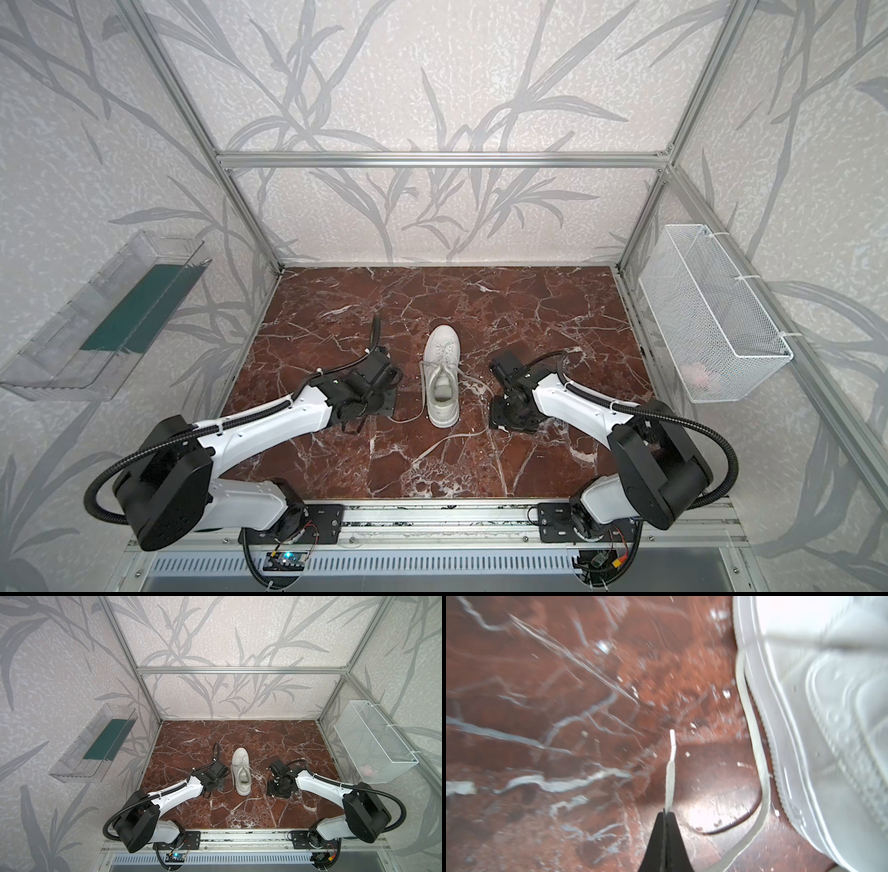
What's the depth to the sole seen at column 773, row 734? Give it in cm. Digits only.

13.5

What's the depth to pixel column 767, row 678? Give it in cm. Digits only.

12.1

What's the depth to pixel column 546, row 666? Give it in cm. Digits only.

14.7

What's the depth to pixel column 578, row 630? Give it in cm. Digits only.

14.8

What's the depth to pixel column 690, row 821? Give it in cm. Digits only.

14.4

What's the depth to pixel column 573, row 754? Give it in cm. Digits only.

14.5

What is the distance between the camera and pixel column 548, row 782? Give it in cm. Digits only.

14.5

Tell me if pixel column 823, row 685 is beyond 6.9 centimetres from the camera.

Yes

